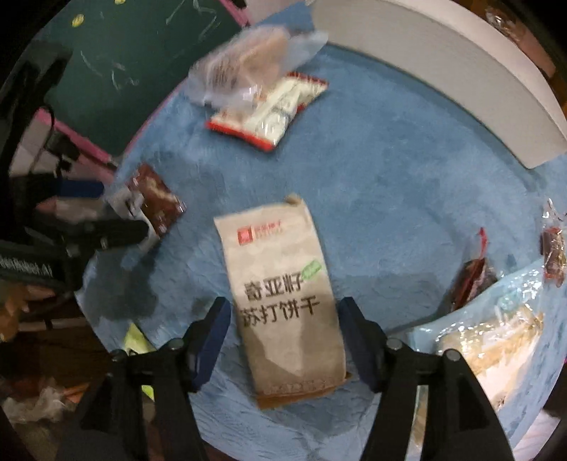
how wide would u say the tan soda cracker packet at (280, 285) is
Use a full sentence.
The tan soda cracker packet at (280, 285) is roughly 5.6cm across.
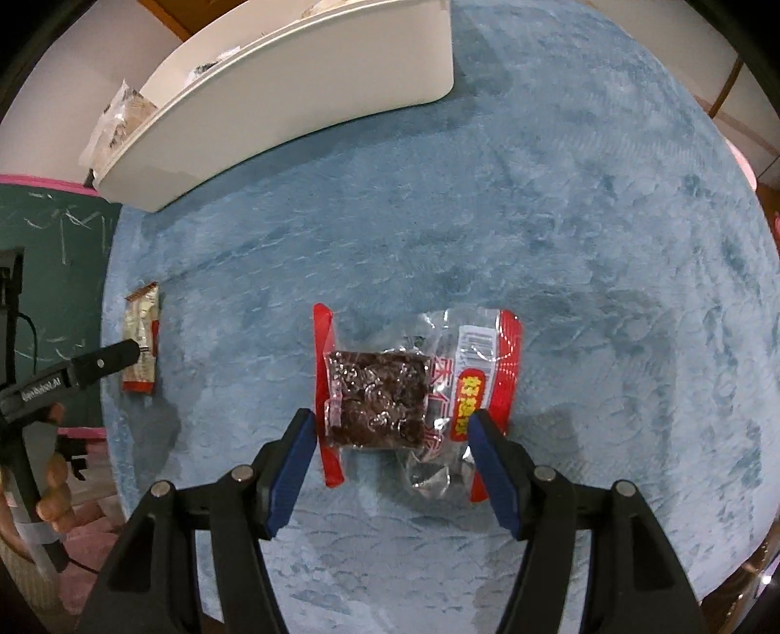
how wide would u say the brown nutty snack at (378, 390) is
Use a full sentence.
The brown nutty snack at (378, 390) is roughly 3.9cm across.
